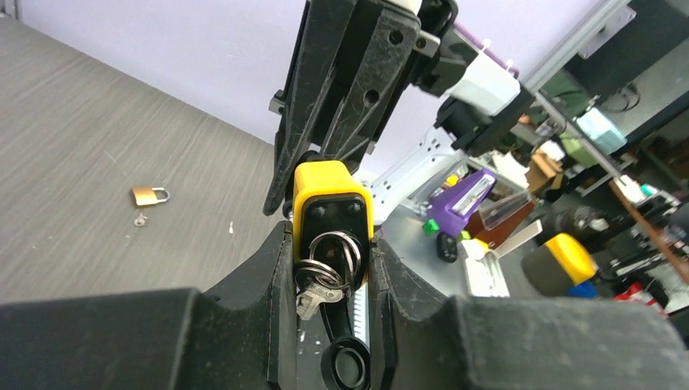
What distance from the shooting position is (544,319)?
36 mm

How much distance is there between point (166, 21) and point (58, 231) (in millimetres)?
475

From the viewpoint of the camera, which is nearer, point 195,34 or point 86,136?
point 86,136

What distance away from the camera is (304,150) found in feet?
0.640

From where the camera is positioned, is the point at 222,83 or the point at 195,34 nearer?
the point at 195,34

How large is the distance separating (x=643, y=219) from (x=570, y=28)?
2.243 m

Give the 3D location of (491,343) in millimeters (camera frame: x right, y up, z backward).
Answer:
(15, -15, -35)

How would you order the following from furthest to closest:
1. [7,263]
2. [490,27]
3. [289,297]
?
[490,27] > [7,263] > [289,297]

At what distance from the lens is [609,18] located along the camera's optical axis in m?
0.680

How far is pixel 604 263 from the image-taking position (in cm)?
304.4

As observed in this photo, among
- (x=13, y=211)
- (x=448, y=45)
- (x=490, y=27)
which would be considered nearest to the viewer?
(x=448, y=45)

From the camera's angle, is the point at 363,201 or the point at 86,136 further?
the point at 86,136

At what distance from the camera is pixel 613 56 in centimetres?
79.6

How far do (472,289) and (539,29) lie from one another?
1.953 ft

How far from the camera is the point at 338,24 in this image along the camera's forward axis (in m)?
0.183

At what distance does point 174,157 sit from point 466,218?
0.733 m

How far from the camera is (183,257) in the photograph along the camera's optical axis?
562 millimetres

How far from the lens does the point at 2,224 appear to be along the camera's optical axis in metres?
0.462

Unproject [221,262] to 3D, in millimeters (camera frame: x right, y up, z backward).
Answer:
(-207, -113, -589)

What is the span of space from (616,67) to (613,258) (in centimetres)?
286.9

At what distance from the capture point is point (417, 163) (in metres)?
0.583

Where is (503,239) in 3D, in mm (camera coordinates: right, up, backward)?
(458, -125, -1008)

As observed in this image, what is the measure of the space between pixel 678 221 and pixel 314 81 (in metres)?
2.949
